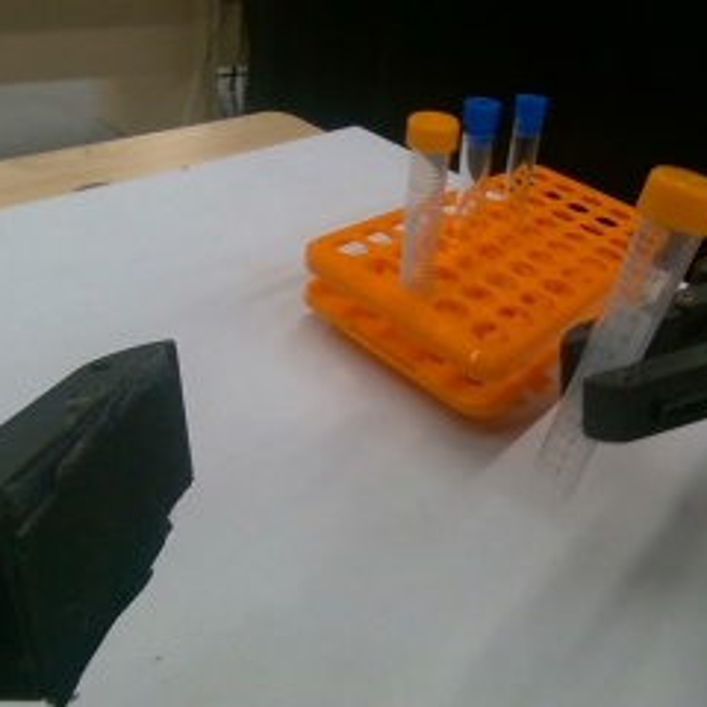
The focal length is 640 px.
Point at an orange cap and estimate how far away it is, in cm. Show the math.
Location: (684, 198)
Opposite edges: (672, 229), (695, 175)
Apparent span = √((695 - 672)² + (229 - 175)²) = 59 px
Actual span ≈ 1.4 cm
Depth = focal length · actual span / apparent span = 640 · 1.4 / 59 = 15.2 cm
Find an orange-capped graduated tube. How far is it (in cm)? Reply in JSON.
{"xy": [434, 128], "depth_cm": 25.9}
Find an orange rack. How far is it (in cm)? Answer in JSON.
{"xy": [466, 337], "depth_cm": 28.8}
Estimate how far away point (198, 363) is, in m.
0.310
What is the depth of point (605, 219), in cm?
43.0
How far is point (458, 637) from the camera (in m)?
0.228
